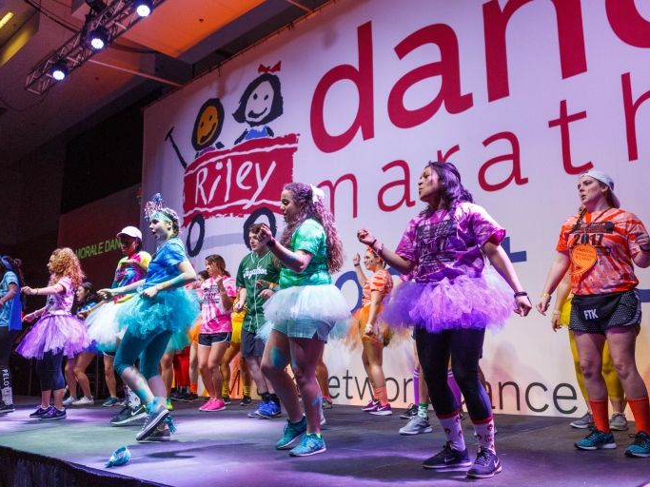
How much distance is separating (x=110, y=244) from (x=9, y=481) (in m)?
7.58

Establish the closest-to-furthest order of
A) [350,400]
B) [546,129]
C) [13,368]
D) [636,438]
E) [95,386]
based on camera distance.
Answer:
1. [636,438]
2. [546,129]
3. [350,400]
4. [95,386]
5. [13,368]

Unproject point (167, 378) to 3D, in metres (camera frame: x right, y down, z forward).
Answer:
(-1.68, 1.44, 5.91)

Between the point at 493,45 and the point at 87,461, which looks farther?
the point at 493,45

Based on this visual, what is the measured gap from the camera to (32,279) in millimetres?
13109

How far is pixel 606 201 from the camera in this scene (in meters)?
3.26

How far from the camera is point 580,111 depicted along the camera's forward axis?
4.61 m

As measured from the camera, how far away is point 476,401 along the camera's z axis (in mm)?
2432

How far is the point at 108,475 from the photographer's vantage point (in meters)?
2.51

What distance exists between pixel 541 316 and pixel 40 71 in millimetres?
8254

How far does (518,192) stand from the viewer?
4.90 meters

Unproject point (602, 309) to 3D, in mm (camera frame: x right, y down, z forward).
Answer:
(1478, 352, 2973)

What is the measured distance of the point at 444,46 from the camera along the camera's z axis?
563 cm

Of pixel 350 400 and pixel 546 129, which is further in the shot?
pixel 350 400

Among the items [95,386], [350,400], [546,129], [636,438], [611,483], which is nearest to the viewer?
[611,483]

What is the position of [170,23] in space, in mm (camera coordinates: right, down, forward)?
(-2198, -3140, 7852)

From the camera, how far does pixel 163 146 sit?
9.42 m

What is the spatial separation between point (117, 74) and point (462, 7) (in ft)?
22.1

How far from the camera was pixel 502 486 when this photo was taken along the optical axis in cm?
221

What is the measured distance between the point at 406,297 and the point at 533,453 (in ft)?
3.87

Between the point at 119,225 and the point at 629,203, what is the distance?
340 inches

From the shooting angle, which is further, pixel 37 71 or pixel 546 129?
pixel 37 71

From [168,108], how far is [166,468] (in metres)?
7.82
